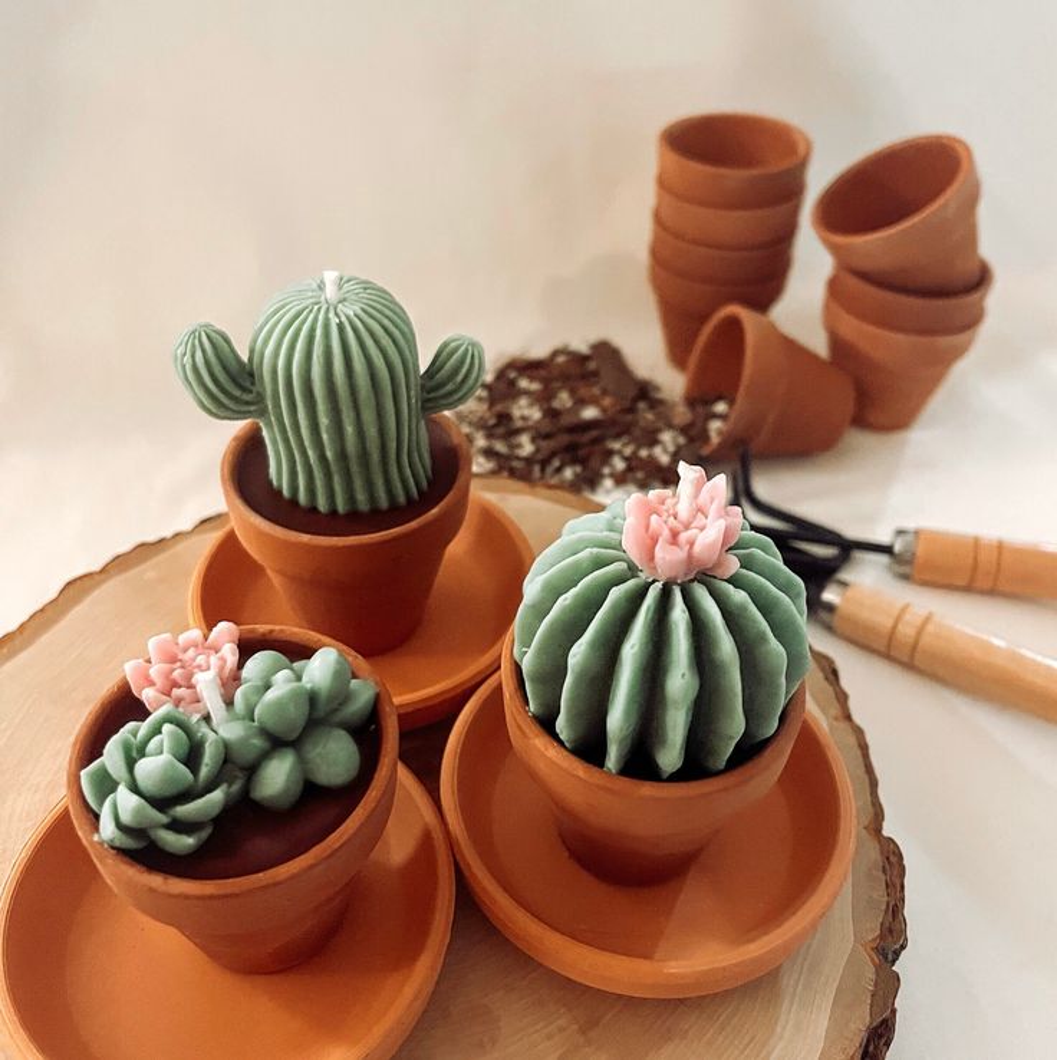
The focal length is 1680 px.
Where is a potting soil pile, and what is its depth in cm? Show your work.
Location: (583, 422)
Opposite edges: (457, 414), (721, 431)
Size in pixels = sqrt((721 - 457)**2 + (431 - 414)**2) = 265 px
Physical size ~ 9.8 cm
Depth = focal length * physical size / size in pixels = 1680 * 9.8 / 265 = 62.1 cm
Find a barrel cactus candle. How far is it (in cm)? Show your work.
Location: (661, 634)
Opposite edges: (578, 754), (741, 516)
Size in pixels = sqrt((741 - 578)**2 + (754 - 516)**2) = 288 px
Physical size ~ 6.2 cm
Depth = focal length * physical size / size in pixels = 1680 * 6.2 / 288 = 36.2 cm
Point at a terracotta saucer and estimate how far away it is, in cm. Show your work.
Location: (665, 917)
Opposite edges: (453, 845), (837, 894)
Size in pixels = sqrt((837 - 453)**2 + (894 - 845)**2) = 387 px
Physical size ~ 9.5 cm
Depth = focal length * physical size / size in pixels = 1680 * 9.5 / 387 = 41.2 cm
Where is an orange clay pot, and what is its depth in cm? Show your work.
Location: (264, 896)
Opposite edges: (155, 919), (397, 727)
Size in pixels = sqrt((397 - 155)**2 + (919 - 727)**2) = 309 px
Physical size ~ 6.6 cm
Depth = focal length * physical size / size in pixels = 1680 * 6.6 / 309 = 35.9 cm
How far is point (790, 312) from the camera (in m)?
0.72
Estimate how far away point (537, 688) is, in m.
0.37
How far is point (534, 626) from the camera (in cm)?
37.3
